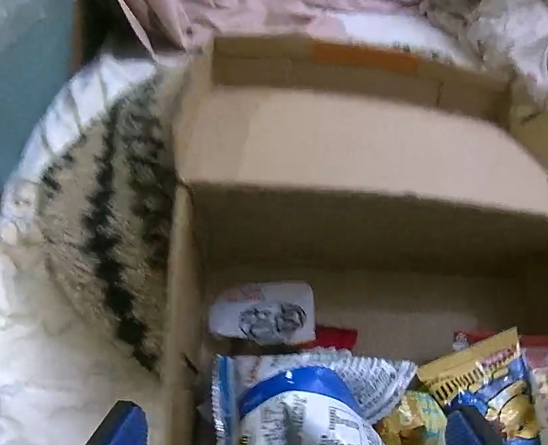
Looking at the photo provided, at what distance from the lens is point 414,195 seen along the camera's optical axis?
0.727 feet

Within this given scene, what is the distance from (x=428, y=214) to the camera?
23.5 cm

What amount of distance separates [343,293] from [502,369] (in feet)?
0.42

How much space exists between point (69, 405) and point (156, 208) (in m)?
0.16

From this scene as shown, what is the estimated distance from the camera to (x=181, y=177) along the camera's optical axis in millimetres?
213

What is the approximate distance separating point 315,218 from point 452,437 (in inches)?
6.39

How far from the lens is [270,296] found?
27.9 centimetres

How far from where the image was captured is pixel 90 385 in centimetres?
26.6

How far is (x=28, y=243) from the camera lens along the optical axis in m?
0.37

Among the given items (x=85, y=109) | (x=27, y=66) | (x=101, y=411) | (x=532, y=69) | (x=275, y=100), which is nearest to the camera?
(x=101, y=411)

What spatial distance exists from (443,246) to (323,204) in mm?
104

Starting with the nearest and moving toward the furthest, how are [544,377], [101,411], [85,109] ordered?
[544,377], [101,411], [85,109]

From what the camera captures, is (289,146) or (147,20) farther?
(147,20)

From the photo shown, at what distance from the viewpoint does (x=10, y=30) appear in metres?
0.40

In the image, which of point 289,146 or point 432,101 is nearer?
point 289,146

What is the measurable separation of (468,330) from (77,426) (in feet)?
1.00

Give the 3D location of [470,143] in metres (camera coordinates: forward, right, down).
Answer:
(0.300, 0.154, -0.069)

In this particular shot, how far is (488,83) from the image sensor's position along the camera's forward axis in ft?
1.15

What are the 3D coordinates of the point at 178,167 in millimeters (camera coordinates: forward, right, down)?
(212, -50, -30)

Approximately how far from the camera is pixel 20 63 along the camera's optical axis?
446mm

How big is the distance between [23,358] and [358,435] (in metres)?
0.27

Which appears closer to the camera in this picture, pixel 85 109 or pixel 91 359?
pixel 91 359

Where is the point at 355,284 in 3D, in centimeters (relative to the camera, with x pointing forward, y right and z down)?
(30.2, 6.1, 4.6)
